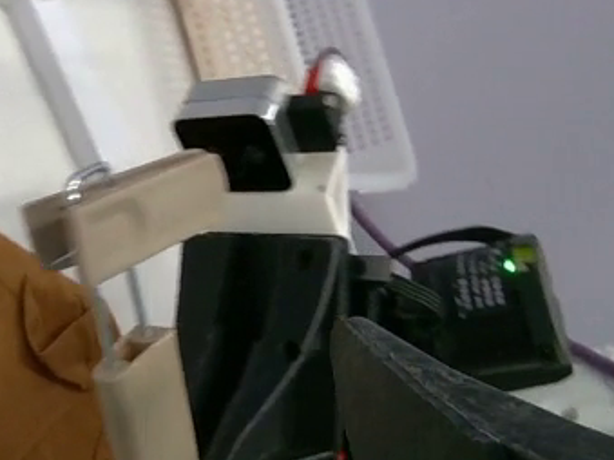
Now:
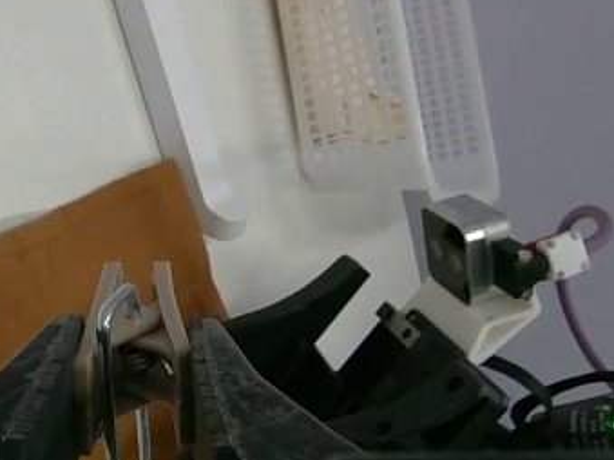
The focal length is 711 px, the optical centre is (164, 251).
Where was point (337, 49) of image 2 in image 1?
[241, 58]
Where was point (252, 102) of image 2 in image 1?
[168, 114]
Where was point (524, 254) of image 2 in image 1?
moved
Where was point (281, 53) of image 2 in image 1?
[193, 67]
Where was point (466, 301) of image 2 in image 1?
moved
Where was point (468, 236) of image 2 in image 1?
moved
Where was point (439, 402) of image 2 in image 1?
moved
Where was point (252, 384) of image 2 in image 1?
on the gripper
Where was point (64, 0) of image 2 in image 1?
out of view
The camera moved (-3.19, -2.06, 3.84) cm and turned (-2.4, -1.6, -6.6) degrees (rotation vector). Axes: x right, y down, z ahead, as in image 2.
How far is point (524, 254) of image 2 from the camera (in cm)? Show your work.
Same point in image 1: it moved, so can't triangulate
Depth by eye: about 29.2 cm
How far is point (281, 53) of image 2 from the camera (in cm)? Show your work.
Same point in image 1: (193, 67)
Lens distortion: small
Without the rotation = (193, 67) rotated by (2.4, 1.6, 6.6) degrees = (236, 40)
Shift in x = 236 - 281 = -45 px
Pixels from centre = 236 - 164 = 72 px
Depth = (focal length * move right - pixels from centre * move ahead) / shift = (711 * (-3.19) - 72 * 3.84) / (-45) = (-2268.09 - 276.48) / (-45) = -2544.57 / (-45) = 56.5 cm
